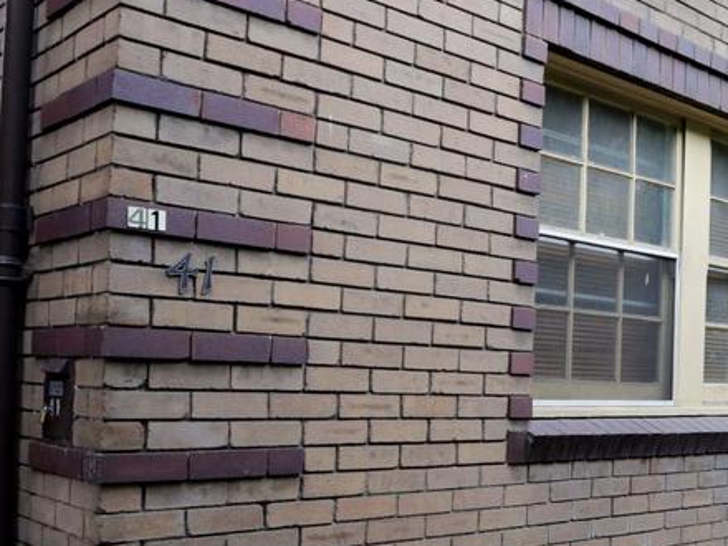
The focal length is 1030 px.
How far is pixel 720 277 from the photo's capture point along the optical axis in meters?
6.10

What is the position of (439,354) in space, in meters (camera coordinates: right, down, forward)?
(0.33, 0.36, 4.45)

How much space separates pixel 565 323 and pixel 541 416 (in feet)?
1.73

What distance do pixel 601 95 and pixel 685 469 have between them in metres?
2.07

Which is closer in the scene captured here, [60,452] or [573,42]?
[60,452]

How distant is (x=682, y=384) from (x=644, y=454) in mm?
688

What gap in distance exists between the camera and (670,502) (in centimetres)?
537

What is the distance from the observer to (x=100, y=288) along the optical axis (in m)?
3.71

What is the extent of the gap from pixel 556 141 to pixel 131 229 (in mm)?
2383

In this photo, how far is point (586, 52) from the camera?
5054 millimetres

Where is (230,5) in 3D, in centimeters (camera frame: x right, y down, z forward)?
(-48, -98, 392)

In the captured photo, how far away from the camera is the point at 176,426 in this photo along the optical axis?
3.74 m

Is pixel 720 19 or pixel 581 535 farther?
pixel 720 19

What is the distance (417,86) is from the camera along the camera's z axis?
175 inches

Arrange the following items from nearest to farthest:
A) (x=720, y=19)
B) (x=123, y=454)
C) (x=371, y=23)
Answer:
(x=123, y=454)
(x=371, y=23)
(x=720, y=19)

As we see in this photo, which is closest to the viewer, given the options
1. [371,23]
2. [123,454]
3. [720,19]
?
[123,454]

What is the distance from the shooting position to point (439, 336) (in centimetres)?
446

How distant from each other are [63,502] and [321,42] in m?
2.00

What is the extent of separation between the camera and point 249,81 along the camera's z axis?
3944 mm

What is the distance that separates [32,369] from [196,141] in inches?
45.8

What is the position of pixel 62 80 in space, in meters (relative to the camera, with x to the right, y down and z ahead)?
(-1.14, -0.73, 4.12)

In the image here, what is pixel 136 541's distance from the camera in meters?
3.63

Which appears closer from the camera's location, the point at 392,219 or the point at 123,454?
the point at 123,454
